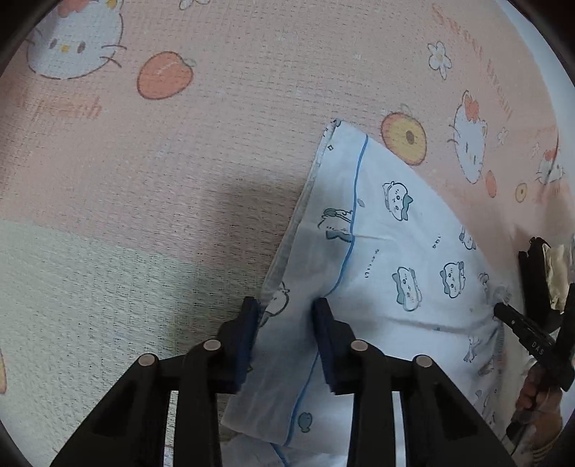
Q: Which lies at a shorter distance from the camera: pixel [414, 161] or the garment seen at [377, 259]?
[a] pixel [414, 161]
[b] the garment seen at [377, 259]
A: b
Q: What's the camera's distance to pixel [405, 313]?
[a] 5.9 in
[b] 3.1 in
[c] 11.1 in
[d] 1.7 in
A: a
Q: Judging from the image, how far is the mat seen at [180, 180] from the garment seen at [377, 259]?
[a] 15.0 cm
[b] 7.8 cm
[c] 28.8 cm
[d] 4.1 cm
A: a
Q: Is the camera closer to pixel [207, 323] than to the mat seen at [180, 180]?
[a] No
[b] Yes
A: b
